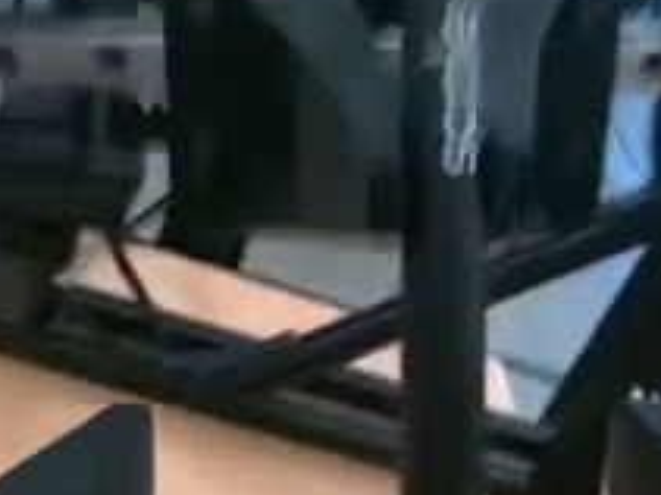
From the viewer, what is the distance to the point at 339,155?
0.134 meters

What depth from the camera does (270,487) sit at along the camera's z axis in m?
0.572

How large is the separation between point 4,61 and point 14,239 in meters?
0.403

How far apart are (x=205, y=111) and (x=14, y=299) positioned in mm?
443

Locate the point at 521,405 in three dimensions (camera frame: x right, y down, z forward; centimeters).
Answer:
(13.4, 11.2, 71.5)

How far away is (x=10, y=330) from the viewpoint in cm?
57.8

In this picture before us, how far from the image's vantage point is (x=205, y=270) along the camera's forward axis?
2.405ft

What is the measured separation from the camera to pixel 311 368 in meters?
0.601

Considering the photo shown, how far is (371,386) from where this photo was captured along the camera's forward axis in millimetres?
664

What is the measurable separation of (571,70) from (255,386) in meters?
0.462

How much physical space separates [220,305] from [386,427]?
0.146m

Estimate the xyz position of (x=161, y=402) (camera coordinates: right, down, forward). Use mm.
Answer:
(-101, 93, 599)

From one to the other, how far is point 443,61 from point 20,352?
53.1cm

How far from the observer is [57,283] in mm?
605

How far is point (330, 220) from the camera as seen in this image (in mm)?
139

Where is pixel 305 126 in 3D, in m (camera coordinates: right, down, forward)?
(-0.004, -0.017, 0.145)

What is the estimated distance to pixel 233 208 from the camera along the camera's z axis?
170mm

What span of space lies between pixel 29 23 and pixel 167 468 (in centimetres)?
40.0
